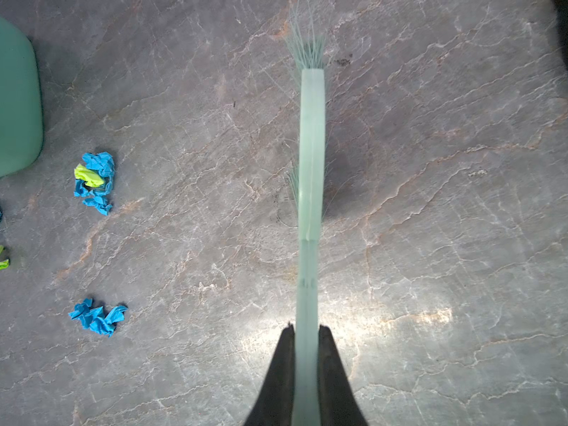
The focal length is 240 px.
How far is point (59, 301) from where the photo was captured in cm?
33.4

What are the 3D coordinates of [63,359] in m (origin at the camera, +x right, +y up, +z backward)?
(-0.278, -0.174, -0.335)

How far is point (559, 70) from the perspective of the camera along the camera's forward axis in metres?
0.150

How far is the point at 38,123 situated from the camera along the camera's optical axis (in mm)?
326

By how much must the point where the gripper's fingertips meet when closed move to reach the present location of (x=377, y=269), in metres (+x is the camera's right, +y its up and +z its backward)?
(0.073, 0.002, -0.103)

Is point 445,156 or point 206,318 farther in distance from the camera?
point 206,318

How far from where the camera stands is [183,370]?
0.271 meters

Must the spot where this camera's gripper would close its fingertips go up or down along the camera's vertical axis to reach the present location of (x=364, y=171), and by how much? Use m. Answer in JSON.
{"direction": "up", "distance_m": 0.081}

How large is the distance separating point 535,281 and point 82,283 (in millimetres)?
458

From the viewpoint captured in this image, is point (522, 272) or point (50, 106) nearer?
point (522, 272)

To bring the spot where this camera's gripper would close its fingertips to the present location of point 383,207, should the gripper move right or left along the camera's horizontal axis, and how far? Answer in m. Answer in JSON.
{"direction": "right", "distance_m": 0.077}

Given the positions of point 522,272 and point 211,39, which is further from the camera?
point 211,39

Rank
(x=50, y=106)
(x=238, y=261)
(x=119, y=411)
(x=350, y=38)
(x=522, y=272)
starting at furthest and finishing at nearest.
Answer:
(x=50, y=106)
(x=119, y=411)
(x=238, y=261)
(x=350, y=38)
(x=522, y=272)

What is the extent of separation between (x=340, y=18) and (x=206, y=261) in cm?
24.8

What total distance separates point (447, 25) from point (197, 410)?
1.345 ft

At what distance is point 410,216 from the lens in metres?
0.188

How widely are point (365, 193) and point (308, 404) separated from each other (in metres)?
0.158

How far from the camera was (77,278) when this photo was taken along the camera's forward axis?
0.322 m

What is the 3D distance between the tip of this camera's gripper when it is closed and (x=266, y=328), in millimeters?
153

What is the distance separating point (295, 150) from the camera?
0.219 meters

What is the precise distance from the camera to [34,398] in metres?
0.358

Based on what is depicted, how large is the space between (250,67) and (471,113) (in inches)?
7.73

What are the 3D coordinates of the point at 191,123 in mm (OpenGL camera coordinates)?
(-95, 88, -256)

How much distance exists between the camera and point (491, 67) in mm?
164

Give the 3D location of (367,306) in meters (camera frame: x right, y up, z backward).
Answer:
(0.073, -0.075, -0.203)

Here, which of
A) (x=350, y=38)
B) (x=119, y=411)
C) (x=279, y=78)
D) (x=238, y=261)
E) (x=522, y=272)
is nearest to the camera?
(x=522, y=272)

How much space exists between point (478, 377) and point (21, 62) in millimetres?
567
